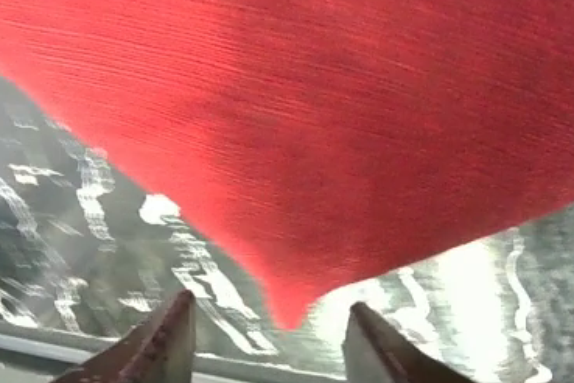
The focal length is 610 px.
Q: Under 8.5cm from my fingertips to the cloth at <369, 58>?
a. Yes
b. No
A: a.
